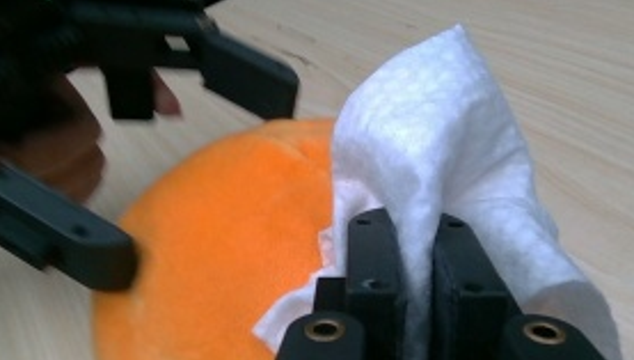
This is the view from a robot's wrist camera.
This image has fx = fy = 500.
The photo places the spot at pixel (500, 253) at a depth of 100 mm.
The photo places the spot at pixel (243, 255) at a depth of 106 mm.
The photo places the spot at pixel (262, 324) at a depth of 96 mm.
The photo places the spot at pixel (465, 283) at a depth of 72 mm.
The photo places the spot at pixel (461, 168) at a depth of 108 mm.
